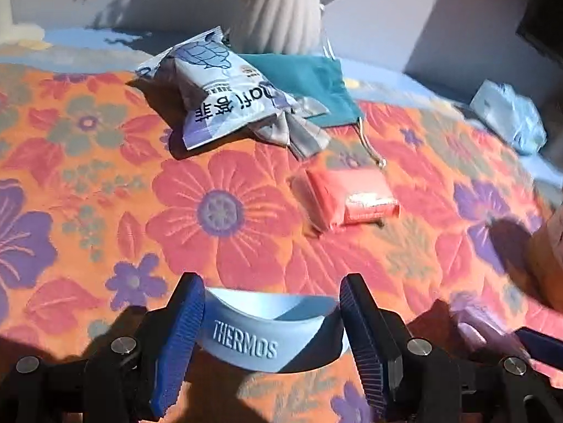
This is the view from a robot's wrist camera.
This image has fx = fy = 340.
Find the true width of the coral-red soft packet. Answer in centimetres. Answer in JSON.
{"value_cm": 3.8}
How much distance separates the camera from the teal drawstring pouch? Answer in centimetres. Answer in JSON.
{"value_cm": 31.6}
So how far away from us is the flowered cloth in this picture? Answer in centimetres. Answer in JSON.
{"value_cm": 17.1}
